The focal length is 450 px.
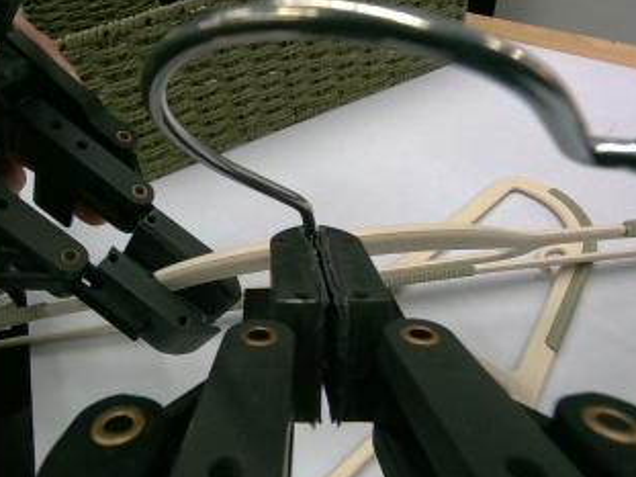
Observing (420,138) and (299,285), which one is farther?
(420,138)

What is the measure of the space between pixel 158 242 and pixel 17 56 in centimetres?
7.5

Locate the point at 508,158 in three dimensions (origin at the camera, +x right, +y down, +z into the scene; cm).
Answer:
(12.9, -5.5, 31.7)

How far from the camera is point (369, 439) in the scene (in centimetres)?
17.9

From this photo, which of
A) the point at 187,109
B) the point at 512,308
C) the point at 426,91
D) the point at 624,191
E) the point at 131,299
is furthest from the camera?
the point at 426,91

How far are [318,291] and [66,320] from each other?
0.730 ft

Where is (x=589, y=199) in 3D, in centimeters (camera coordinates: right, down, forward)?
(15.8, -2.3, 27.5)

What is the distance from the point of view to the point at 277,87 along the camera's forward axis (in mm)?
366

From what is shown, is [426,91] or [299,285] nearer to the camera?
[299,285]

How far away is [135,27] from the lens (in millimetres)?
291

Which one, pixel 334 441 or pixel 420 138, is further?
pixel 420 138

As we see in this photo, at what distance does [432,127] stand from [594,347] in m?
0.210

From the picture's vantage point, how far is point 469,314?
222mm

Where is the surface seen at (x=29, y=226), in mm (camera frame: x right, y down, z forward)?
(-79, -3, 114)

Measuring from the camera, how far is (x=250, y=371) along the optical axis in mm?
62

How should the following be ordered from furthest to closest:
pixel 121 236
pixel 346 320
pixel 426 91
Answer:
1. pixel 426 91
2. pixel 121 236
3. pixel 346 320

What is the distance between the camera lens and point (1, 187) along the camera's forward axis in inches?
4.50

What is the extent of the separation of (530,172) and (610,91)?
13.3 centimetres

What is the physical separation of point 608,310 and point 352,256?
17.7cm

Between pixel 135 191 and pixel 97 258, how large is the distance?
0.550 feet

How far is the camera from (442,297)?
0.231 metres

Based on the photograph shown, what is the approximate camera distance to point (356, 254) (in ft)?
0.312

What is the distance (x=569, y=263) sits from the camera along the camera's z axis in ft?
0.769
